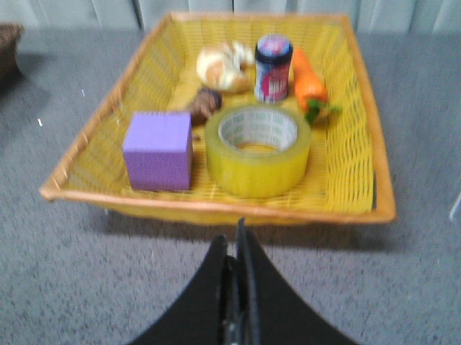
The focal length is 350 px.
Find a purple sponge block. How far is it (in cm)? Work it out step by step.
Location: (157, 145)
Edges: (157, 112), (157, 190)
Size in pixels = 190 - 112 = 78 px
Real size ~ 8.0 cm
Distance = focal length * real size / size in pixels = 350 * 8.0 / 78 = 35.9 cm
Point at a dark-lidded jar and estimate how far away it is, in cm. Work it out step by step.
Location: (274, 48)
Edges: (255, 66), (288, 70)
Size in pixels = sqrt((288 - 255)**2 + (70 - 66)**2) = 33 px
Real size ~ 4.1 cm
Distance = focal length * real size / size in pixels = 350 * 4.1 / 33 = 43.5 cm
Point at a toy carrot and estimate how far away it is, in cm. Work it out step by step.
Location: (311, 93)
Edges: (294, 92), (318, 78)
Size in pixels = sqrt((318 - 294)**2 + (92 - 78)**2) = 28 px
Real size ~ 3.5 cm
Distance = focal length * real size / size in pixels = 350 * 3.5 / 28 = 43.8 cm
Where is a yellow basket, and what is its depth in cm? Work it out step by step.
Location: (346, 187)
Edges: (92, 117), (379, 120)
Size in pixels = sqrt((379 - 92)**2 + (120 - 117)**2) = 287 px
Real size ~ 29.7 cm
Distance = focal length * real size / size in pixels = 350 * 29.7 / 287 = 36.2 cm
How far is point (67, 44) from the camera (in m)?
0.68
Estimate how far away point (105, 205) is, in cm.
30.8
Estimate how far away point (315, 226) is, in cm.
34.4
